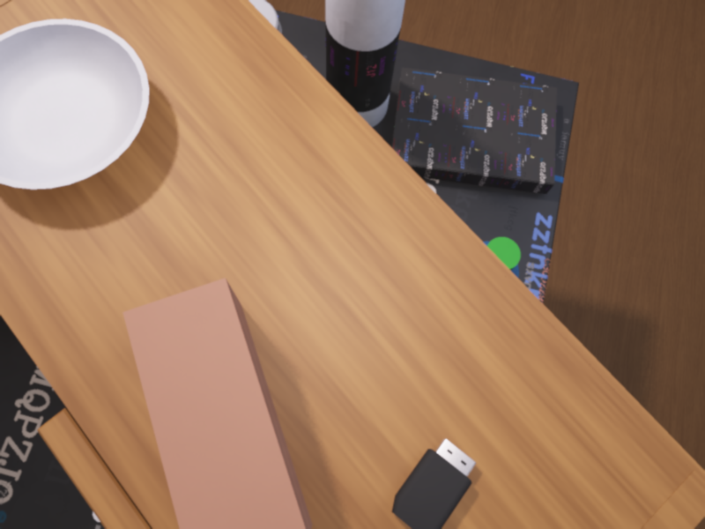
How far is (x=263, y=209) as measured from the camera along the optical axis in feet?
0.951

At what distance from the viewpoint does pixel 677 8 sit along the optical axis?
155.4 cm

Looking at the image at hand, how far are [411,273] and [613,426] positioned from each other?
0.368 ft

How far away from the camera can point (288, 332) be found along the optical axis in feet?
0.892

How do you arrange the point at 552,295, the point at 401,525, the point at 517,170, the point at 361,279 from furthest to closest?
the point at 552,295 → the point at 517,170 → the point at 361,279 → the point at 401,525

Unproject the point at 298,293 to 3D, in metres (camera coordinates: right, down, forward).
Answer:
(-0.025, 0.013, 0.278)

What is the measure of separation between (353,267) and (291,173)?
0.190 ft

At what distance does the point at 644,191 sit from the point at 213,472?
55.41 inches

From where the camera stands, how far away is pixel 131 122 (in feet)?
0.949

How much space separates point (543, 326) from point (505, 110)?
0.492 meters

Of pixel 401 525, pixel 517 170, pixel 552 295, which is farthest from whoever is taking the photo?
pixel 552 295

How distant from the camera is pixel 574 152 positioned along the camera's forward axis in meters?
1.414

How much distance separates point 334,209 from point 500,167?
0.444 meters

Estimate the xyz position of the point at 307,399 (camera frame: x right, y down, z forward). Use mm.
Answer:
(-20, 60, 263)

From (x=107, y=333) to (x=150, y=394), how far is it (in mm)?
65

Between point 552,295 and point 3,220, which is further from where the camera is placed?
point 552,295

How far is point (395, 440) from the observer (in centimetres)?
25.9

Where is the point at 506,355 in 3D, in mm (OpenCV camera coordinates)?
(70, 42, 272)

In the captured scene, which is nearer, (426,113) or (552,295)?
(426,113)

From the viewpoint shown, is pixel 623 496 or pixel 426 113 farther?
pixel 426 113

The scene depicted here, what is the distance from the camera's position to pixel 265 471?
211mm

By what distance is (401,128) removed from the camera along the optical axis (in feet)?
2.292

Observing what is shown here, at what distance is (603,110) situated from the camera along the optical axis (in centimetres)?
145.1
